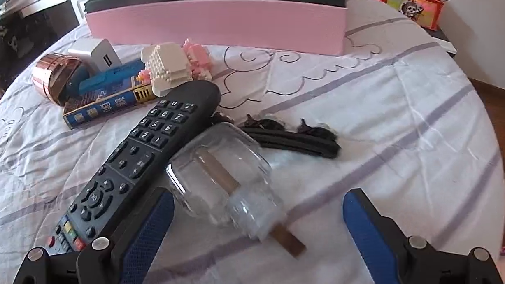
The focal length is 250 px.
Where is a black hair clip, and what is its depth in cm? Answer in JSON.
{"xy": [291, 138], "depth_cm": 13.5}
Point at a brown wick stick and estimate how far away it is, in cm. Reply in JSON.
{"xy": [221, 177], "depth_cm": 11.3}
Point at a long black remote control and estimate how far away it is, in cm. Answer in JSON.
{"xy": [138, 165], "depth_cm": 11.3}
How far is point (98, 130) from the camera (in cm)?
15.8
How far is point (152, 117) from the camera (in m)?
0.145
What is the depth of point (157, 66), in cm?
16.4
